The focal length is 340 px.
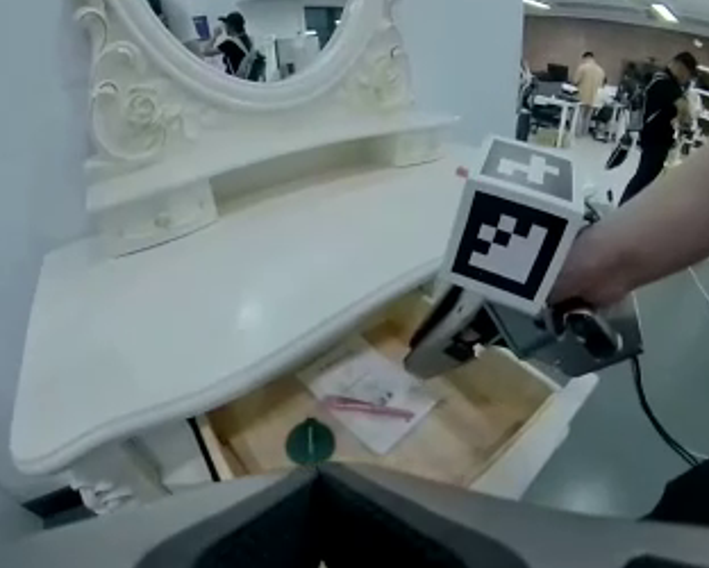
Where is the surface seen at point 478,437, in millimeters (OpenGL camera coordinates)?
(144, -173, -364)

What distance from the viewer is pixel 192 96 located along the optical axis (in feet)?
1.62

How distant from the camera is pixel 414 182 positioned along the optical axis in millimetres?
627

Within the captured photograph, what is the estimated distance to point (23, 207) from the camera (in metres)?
0.42

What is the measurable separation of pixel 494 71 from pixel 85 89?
1070 millimetres

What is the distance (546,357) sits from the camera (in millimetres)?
232

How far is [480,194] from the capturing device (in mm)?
179

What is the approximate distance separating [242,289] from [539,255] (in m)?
0.30

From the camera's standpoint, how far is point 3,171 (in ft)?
1.23

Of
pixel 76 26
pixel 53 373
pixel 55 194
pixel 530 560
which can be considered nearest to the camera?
pixel 530 560

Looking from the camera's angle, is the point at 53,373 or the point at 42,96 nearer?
the point at 53,373

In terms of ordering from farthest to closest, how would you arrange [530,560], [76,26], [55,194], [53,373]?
[55,194], [76,26], [53,373], [530,560]

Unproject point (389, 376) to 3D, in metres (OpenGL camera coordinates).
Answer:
(0.047, -0.119, -0.437)

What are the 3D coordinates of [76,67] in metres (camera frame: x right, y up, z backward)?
(-0.413, 0.342, -0.375)

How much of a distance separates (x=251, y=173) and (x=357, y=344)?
0.38 metres

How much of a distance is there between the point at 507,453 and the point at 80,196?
694mm

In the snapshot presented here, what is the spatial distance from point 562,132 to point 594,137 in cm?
73.6

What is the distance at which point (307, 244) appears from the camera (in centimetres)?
44.8

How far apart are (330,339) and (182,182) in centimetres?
31.7

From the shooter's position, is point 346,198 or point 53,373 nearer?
point 53,373

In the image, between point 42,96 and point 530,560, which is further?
point 42,96

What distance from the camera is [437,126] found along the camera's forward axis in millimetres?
697

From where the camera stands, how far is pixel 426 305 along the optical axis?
44.7cm
